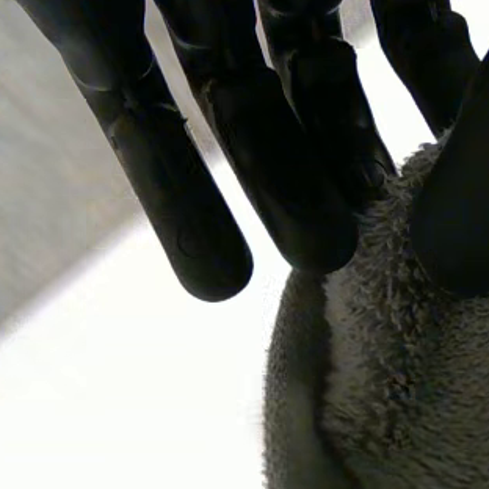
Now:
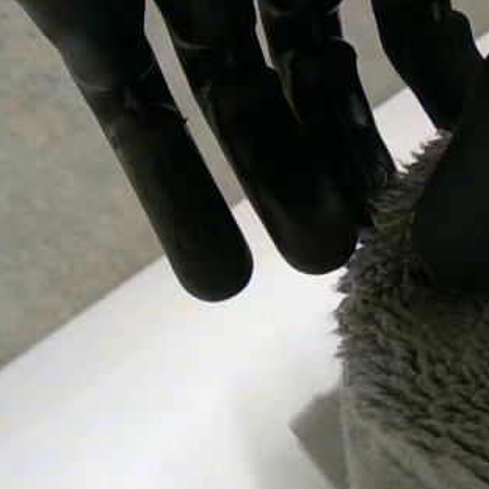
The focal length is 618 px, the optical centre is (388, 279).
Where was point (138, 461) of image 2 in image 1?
out of view
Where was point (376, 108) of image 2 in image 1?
hidden
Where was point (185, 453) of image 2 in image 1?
out of view
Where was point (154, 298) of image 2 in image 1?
out of view
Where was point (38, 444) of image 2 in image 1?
out of view
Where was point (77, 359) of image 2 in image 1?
out of view
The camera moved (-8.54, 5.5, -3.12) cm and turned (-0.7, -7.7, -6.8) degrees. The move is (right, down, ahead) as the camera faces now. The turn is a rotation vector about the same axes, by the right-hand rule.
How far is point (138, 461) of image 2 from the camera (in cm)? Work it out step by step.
Match in image 1: out of view, so can't triangulate
Depth ≈ 31.0 cm
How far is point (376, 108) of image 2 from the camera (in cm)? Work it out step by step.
Match in image 1: hidden, so can't triangulate
Depth ≈ 60.6 cm
